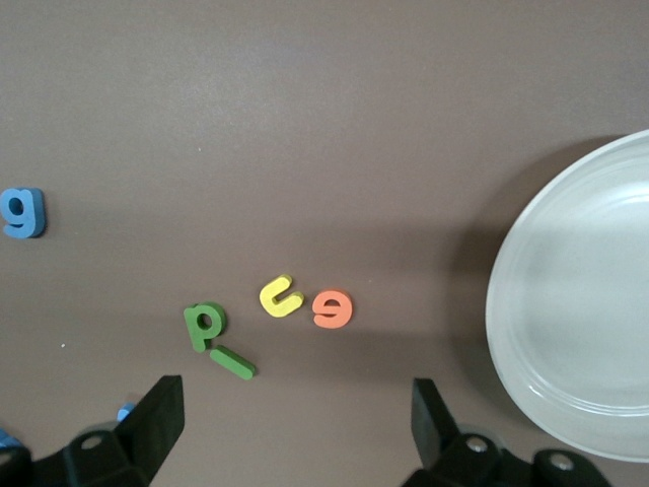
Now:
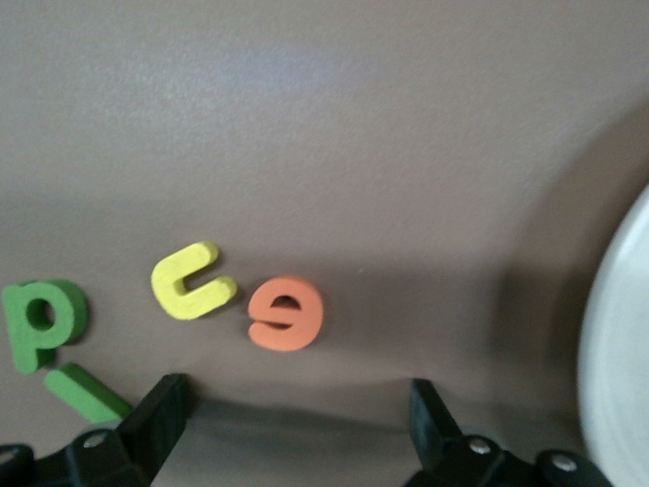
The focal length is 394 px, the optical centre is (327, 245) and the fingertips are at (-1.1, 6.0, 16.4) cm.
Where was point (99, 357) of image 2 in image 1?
[234, 341]
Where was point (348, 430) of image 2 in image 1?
[372, 367]
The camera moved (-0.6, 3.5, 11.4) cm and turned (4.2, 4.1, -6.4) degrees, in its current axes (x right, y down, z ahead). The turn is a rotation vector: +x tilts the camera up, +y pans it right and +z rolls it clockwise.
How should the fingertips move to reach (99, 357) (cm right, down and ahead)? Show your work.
Match in image 1: (234, 341)
Lens distortion: small
Without the rotation = (234, 341) rotated by (-4.2, -4.1, 6.4) degrees = (189, 361)
Disparity in x = 189 − 99 = 90 px
Pixels from centre = 189 − 327 = -138 px
Depth = (focal length × move right − pixels from centre × move ahead) ÷ disparity = (394 × (-0.6) − (-138) × 11.4) ÷ 90 = (-236.4 − (-1573.2)) ÷ 90 = 1336.8 ÷ 90 = 14.9 cm
Right of the camera = (x − centre x) × depth ÷ focal length = (99 − 327) × 14.9 ÷ 394 = -8.6 cm
Down from the camera = (y − centre y) × depth ÷ focal length = (357 − 245) × 14.9 ÷ 394 = 4.2 cm
Offset = (right, down, depth) − fingertips = (-8.6, 4.2, 14.9) − (-1.1, 6.0, 16.4) = (-7.5, -1.8, -1.5) cm
If I closed now, would that point be between the fingertips? no
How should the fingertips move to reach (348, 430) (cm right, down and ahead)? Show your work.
Match in image 1: (372, 367)
Lens distortion: small
Without the rotation = (372, 367) rotated by (-4.2, -4.1, 6.4) degrees = (329, 402)
Disparity in y = 402 − 430 = -28 px
Pixels from centre = 402 − 245 = 157 px
Depth = (focal length × move down − pixels from centre × move ahead) ÷ disparity = (394 × 3.5 − 157 × 11.4) ÷ (-28) = (1379 − 1789.8) ÷ (-28) = -410.8 ÷ (-28) = 14.7 cm
Right of the camera = (x − centre x) × depth ÷ focal length = (348 − 327) × 14.7 ÷ 394 = 0.8 cm
Down from the camera = (y − centre y) × depth ÷ focal length = (430 − 245) × 14.7 ÷ 394 = 6.9 cm
Offset = (right, down, depth) − fingertips = (0.8, 6.9, 14.7) − (-1.1, 6.0, 16.4) = (1.9, 0.9, -1.7) cm
If I closed now, would that point be between the fingertips? yes
